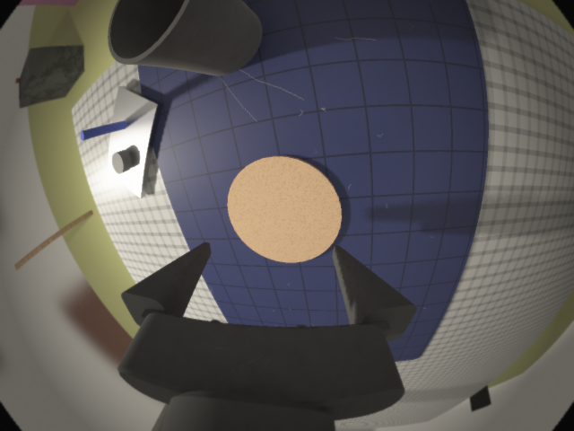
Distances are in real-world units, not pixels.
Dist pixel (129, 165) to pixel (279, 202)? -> 17.8 centimeters.
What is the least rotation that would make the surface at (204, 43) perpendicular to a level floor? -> 0°.
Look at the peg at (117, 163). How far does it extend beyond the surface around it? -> 1.3 centimeters.
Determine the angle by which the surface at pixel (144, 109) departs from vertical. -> 90°.
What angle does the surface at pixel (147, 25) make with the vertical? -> 0°.
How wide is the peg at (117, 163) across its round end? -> 2.6 centimeters.
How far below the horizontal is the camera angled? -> 60°.
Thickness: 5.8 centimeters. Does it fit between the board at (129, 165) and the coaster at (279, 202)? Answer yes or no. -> Yes.
